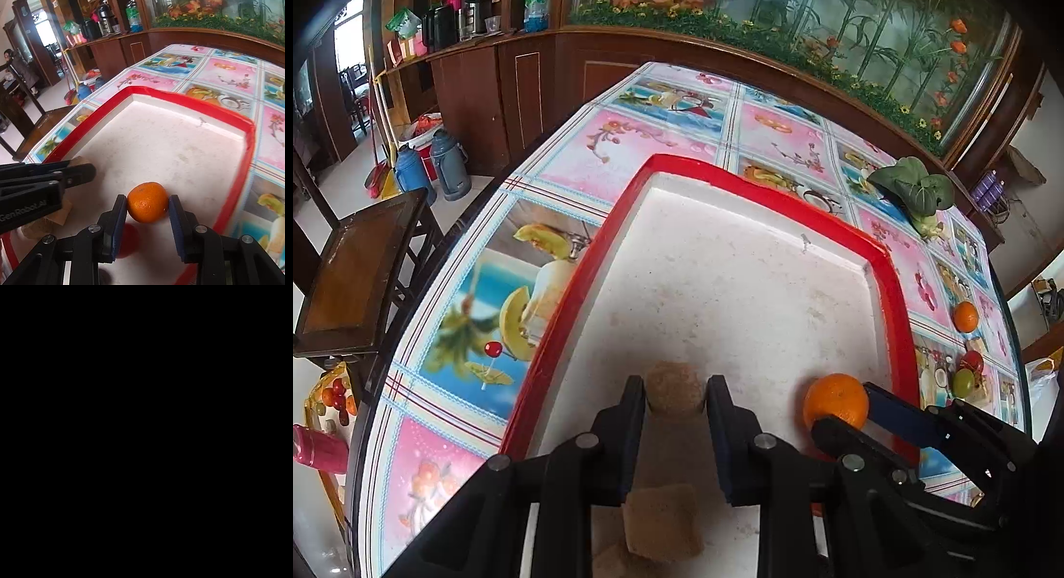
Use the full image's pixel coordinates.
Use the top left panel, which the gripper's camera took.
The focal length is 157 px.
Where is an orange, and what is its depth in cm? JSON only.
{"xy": [148, 201], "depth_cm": 11.2}
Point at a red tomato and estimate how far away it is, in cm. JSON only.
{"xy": [128, 240], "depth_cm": 12.3}
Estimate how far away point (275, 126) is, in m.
0.17
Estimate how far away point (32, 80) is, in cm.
242.4
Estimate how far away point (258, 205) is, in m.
0.12
